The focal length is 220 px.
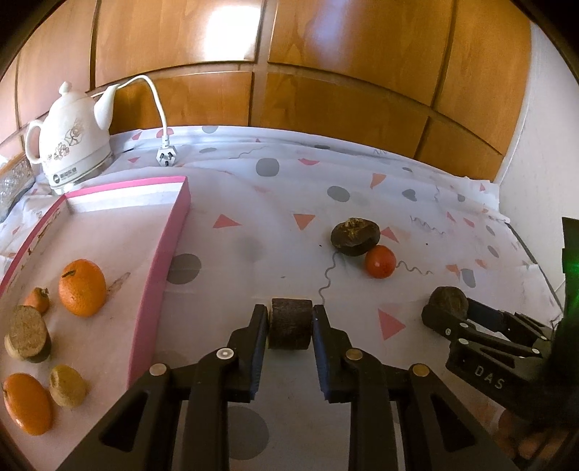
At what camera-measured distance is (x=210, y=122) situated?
1.194 ft

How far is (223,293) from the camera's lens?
149mm

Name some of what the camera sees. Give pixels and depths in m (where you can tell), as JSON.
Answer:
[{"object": "small round red tomato", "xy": [379, 262], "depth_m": 0.177}, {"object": "white ceramic kettle", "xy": [70, 145]}, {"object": "dark wrinkled round fruit", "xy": [355, 234], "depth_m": 0.184}]

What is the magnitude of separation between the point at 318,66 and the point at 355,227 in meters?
0.34

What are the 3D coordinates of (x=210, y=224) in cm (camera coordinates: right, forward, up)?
(-7.1, 19.8, 2.5)

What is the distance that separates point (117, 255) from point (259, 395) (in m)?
0.16

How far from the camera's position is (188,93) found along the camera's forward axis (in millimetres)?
314

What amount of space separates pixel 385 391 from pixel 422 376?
1.7 centimetres

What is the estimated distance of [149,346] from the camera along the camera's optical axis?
10.0 cm

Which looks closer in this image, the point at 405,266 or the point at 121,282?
the point at 121,282

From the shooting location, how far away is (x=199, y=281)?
0.497ft

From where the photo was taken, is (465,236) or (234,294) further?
(465,236)

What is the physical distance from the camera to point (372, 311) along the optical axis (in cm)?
15.9

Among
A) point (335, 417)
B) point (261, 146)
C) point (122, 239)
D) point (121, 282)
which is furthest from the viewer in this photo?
point (261, 146)

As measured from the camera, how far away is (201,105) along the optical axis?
0.34 metres

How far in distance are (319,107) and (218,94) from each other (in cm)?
19.8

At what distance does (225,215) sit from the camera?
0.21m

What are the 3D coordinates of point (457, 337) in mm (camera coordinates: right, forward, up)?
(114, 108, -57)
